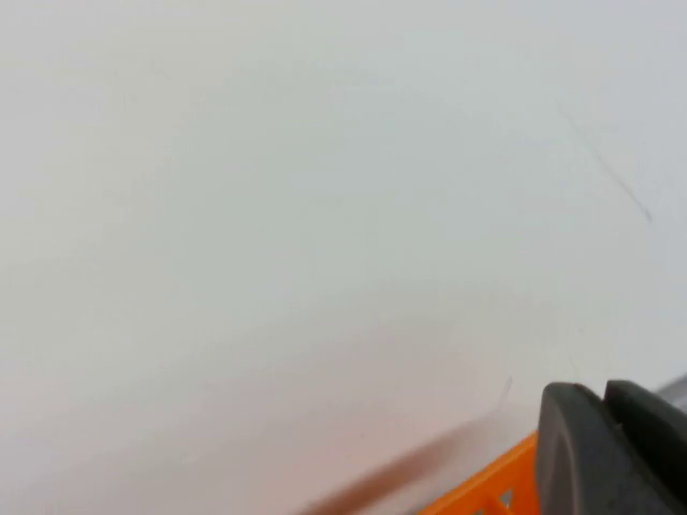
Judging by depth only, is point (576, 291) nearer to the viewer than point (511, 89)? No
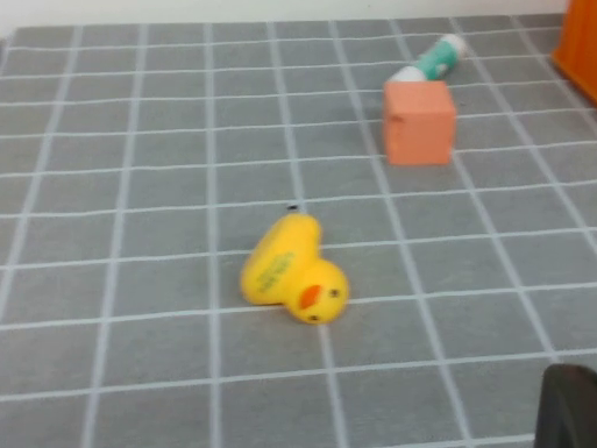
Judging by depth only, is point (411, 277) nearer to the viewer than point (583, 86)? Yes
